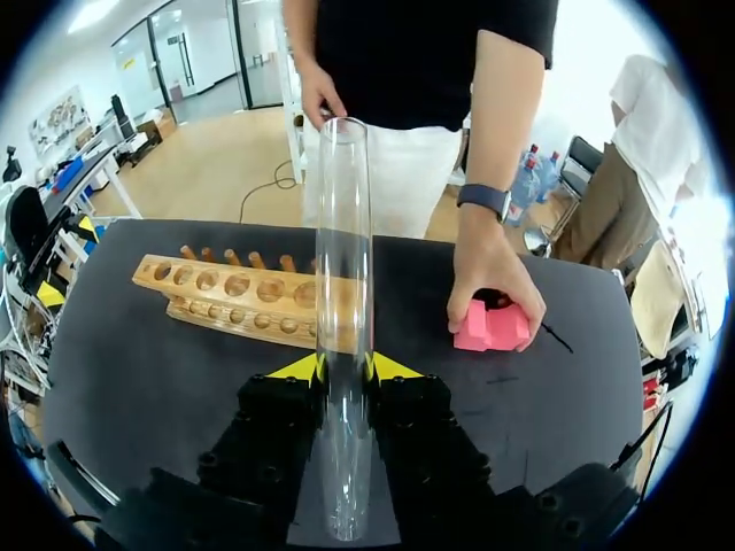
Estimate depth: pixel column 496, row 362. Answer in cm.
Close to 22.0 cm.

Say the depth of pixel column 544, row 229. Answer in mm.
It's roughly 1401 mm from the lens.

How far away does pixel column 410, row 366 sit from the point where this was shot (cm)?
Pixel column 410, row 366 sits about 22.2 cm away.

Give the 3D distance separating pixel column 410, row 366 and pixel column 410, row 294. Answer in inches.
Somewhere around 3.3 in.

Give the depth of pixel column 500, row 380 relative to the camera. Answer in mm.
Its depth is about 207 mm.

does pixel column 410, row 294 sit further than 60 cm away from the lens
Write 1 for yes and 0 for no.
0

